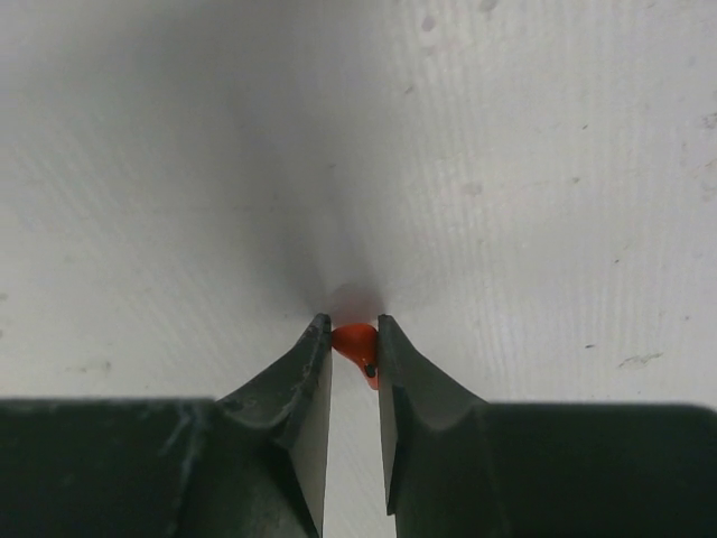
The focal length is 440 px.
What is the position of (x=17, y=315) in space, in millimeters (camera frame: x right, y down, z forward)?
(-116, 15, 145)

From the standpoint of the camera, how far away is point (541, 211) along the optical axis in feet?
0.45

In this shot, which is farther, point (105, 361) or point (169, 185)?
point (105, 361)

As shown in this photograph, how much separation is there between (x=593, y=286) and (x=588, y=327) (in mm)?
19

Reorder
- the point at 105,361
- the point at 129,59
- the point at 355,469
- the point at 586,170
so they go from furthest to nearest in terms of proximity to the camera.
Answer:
the point at 355,469
the point at 105,361
the point at 586,170
the point at 129,59

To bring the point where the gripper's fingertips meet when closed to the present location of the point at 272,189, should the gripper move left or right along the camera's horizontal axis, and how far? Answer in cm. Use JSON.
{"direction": "left", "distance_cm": 2.4}

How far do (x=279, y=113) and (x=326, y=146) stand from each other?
1.5cm

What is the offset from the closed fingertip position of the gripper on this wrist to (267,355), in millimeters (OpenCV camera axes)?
(-33, 13, 11)

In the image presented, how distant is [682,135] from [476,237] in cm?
6.6

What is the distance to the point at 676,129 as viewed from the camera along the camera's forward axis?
0.13 meters

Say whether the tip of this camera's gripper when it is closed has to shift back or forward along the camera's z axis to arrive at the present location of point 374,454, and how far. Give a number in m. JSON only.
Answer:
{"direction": "forward", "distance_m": 0.045}

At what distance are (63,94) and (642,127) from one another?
159mm

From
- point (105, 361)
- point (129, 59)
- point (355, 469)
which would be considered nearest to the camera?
point (129, 59)

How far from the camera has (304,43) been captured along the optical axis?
0.11 meters

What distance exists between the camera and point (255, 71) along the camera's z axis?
112 mm

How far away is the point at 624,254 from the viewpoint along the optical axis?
0.483ft

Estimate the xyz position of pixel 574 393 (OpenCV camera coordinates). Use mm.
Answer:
(90, 51, 181)

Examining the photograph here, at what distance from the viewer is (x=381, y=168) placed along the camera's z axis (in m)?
0.13

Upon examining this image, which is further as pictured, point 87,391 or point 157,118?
point 87,391

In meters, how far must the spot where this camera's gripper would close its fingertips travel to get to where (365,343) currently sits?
0.008

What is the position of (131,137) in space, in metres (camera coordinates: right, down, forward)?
(-0.063, -0.037, 0.118)

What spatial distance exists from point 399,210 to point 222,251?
57mm

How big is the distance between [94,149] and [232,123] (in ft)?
0.13

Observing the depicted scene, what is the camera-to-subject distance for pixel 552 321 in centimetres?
16.0

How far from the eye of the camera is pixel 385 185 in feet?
0.43

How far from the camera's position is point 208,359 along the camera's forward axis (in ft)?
0.53

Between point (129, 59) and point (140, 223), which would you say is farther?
point (140, 223)
